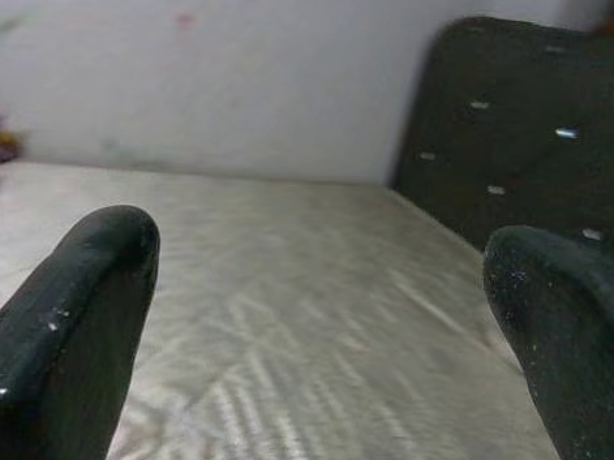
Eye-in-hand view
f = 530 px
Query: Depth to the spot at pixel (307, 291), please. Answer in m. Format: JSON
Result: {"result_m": 0.976}
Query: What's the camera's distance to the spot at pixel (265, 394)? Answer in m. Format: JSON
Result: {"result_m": 0.705}
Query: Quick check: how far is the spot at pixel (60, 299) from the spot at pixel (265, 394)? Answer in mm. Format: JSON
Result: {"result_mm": 670}
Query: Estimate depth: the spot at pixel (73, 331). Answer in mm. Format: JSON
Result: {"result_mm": 65}
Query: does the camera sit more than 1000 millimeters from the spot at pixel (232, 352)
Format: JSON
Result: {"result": false}
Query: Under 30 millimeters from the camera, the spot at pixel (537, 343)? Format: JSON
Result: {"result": false}
